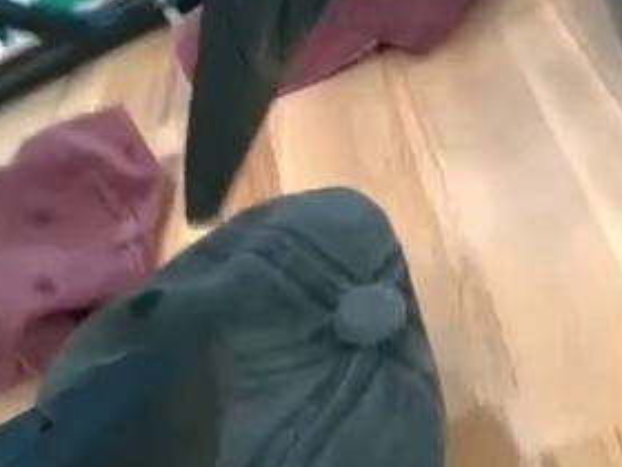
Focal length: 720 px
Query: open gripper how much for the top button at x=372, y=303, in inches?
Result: 0.6 inches
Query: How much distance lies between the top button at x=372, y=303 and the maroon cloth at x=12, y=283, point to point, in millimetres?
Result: 221 millimetres
